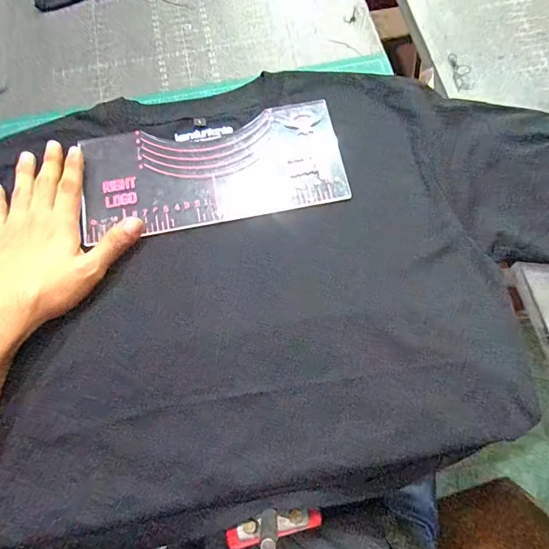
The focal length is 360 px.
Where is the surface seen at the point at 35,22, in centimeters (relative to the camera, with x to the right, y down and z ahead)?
(-28.3, -29.9, 42.5)

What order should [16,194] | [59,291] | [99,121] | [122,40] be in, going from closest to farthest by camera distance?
[59,291] < [16,194] < [99,121] < [122,40]

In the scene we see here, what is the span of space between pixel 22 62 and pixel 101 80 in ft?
0.302

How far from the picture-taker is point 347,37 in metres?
0.417

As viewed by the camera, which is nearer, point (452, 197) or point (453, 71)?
point (452, 197)

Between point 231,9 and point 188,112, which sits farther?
point 231,9

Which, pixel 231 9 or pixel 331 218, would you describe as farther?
pixel 231 9

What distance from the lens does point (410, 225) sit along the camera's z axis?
0.343m

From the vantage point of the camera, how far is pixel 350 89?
0.383 metres

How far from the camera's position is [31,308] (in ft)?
0.921

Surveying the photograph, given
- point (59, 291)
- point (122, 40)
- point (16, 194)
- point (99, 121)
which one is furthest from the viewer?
point (122, 40)

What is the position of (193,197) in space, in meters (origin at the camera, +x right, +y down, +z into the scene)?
(-0.078, -0.075, 0.348)

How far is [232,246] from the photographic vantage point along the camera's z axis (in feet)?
1.121

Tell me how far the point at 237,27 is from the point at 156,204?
0.802 feet

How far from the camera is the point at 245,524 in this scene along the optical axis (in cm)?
29.3

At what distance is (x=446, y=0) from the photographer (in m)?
0.442

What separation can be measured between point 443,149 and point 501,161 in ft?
0.199

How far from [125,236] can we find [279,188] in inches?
5.95

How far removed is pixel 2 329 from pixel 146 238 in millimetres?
129

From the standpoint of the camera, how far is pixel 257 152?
0.364m

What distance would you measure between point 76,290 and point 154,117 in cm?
19.8

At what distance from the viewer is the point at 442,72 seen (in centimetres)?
40.8

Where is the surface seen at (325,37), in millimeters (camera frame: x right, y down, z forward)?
(60, -277, 418)
